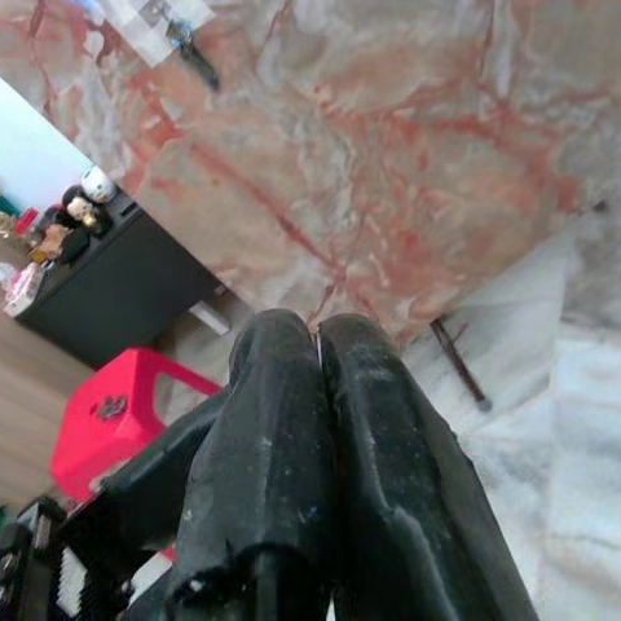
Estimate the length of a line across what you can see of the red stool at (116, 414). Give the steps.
True size ≈ 35.1 cm
Opposite edges: (50, 470), (176, 365)
Size in the image = √((176 − 50)² + (470 − 365)²) = 164 px
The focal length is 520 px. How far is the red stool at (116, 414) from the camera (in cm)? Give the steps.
Distance = focal length × true size ÷ size in the image = 520 × 35.1 ÷ 164 = 111.3 cm
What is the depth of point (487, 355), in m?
1.080
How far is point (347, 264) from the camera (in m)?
0.856
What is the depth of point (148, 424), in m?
1.050
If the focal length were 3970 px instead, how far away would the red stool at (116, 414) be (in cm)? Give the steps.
Distance = focal length × true size ÷ size in the image = 3970 × 35.1 ÷ 164 = 849.7 cm
